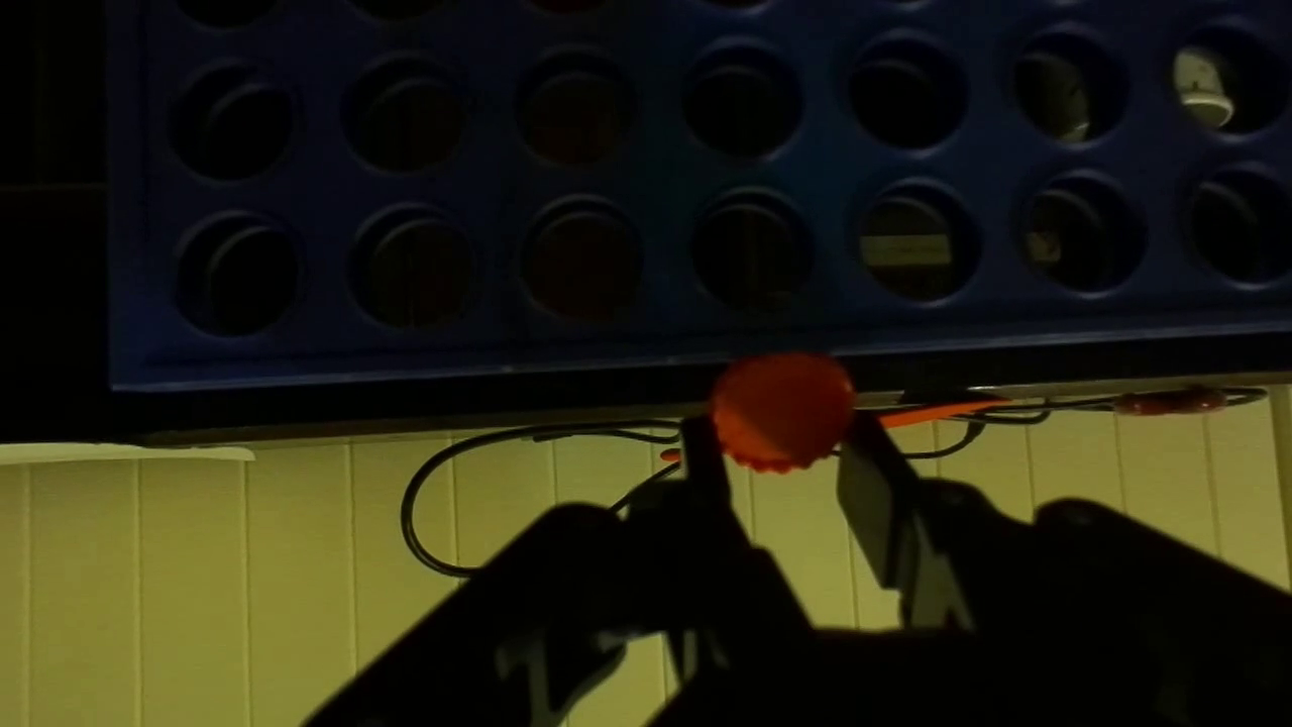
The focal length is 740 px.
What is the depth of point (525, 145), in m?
0.154
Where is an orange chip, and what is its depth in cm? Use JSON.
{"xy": [781, 405], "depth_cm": 15.9}
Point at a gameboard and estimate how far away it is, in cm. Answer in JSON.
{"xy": [660, 181], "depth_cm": 15.4}
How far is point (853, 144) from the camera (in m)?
0.155
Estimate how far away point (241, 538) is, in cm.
59.4
